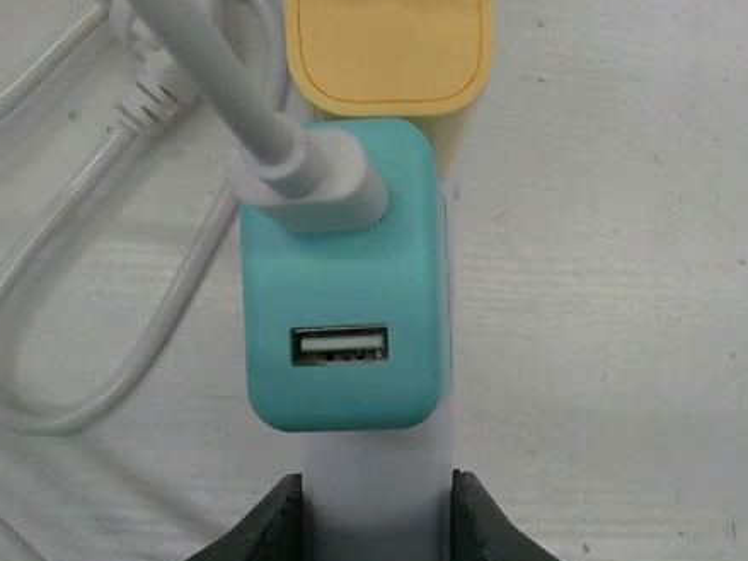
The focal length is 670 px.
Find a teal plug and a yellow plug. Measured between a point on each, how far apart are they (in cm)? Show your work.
Teal plug: at (346, 283), depth: about 10.3 cm
Yellow plug: at (389, 36), depth: about 11.3 cm
Gap in the image plane: about 4.4 cm
Depth gap = 11.3 - 10.3 = 1.0 cm
Distance = sqrt(gap in the image plane^2 + depth gap^2) = sqrt(4.4^2 + 1.0^2) = 4.5 cm
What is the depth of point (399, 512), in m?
0.13
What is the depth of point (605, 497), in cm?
21.4
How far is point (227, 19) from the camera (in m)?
0.20
